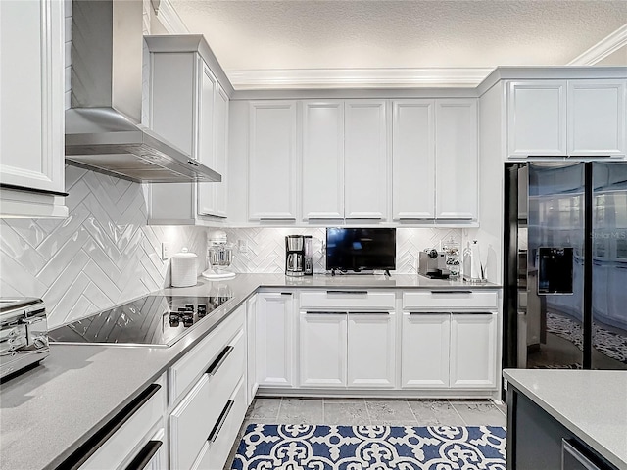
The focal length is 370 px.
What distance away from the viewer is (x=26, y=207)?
3.15ft

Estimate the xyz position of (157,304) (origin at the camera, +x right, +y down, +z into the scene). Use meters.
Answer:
(-0.88, 0.39, 2.11)

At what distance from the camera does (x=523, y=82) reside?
290 cm

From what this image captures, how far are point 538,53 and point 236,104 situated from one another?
8.71ft

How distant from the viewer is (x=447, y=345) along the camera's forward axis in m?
2.99

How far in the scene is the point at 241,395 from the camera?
7.88ft

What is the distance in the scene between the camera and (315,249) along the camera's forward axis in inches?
143

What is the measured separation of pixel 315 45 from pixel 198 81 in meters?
1.17

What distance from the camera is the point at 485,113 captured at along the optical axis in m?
3.17

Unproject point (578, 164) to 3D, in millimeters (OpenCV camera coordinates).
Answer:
(1900, -509, 2668)

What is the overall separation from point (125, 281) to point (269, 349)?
52.3 inches

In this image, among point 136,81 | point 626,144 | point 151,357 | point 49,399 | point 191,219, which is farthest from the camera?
point 626,144

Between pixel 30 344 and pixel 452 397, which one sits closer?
pixel 30 344

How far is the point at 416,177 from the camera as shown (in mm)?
3283

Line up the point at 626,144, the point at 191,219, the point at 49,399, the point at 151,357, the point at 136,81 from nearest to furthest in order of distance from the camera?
1. the point at 49,399
2. the point at 151,357
3. the point at 136,81
4. the point at 191,219
5. the point at 626,144

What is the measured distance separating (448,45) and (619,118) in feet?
4.75

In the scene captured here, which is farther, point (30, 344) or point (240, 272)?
point (240, 272)

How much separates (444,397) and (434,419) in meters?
0.38

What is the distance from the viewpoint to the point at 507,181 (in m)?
2.85

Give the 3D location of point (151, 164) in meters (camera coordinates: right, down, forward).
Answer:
(-0.76, -0.33, 1.74)

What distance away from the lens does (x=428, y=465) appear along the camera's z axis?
2.16 m

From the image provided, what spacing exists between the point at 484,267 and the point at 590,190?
94 cm

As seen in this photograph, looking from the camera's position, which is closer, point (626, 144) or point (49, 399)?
point (49, 399)
